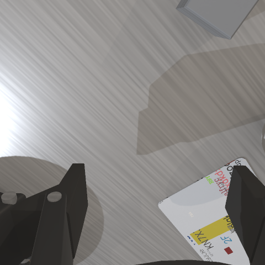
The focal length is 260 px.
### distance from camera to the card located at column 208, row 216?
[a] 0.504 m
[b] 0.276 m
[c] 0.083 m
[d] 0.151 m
[d] 0.151 m

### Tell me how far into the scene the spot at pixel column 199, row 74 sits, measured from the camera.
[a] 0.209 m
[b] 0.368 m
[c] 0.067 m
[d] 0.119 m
[d] 0.119 m

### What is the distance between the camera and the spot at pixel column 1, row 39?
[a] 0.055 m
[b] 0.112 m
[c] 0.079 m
[b] 0.112 m

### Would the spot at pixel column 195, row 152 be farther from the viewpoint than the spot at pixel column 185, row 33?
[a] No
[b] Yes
[b] Yes

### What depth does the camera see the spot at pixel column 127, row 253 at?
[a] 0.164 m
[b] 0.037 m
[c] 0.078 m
[a] 0.164 m

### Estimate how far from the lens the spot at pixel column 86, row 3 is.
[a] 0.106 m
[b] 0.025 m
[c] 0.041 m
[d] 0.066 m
[a] 0.106 m

